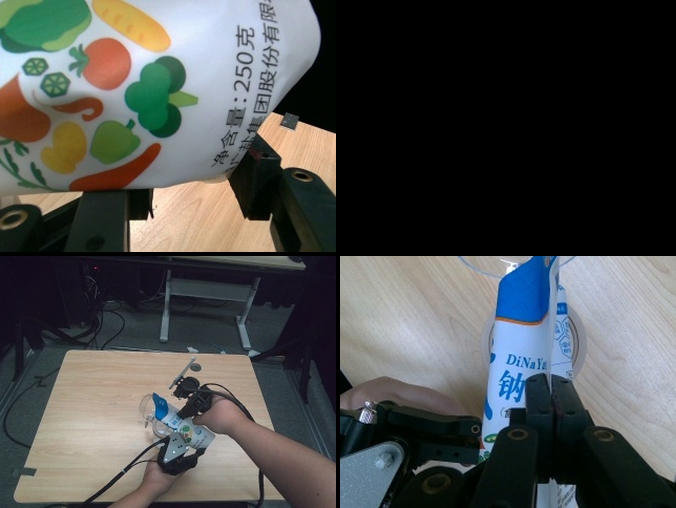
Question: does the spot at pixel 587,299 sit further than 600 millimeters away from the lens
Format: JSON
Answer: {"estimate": false}

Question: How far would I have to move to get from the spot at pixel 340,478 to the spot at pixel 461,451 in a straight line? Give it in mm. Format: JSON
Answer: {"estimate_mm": 65}

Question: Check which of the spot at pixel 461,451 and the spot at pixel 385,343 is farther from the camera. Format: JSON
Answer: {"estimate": "spot at pixel 385,343"}

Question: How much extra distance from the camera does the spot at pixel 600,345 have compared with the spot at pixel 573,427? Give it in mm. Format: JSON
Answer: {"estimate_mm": 193}

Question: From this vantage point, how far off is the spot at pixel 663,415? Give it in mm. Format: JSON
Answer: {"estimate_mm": 263}

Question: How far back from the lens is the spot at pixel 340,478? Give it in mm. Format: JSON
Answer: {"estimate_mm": 95}

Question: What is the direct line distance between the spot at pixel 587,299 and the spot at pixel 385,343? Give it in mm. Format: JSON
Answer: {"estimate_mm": 234}

